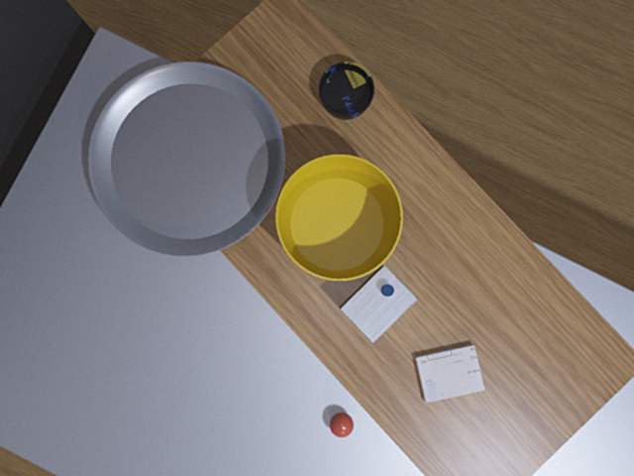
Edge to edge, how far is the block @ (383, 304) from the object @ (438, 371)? Approx. 5.2 centimetres.
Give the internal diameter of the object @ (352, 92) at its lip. Approx. 6.2 centimetres.
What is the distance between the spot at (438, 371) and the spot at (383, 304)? Approx. 11.0 centimetres.
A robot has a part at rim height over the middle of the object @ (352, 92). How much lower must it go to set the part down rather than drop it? Approx. 1.8 centimetres.
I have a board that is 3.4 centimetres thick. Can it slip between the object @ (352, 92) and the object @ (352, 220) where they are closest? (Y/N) Y.
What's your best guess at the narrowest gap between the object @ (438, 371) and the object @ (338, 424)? Approx. 8.7 centimetres.
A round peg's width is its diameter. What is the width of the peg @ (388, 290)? Approx. 1.4 centimetres.
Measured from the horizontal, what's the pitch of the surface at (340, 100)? Approx. 0 degrees.
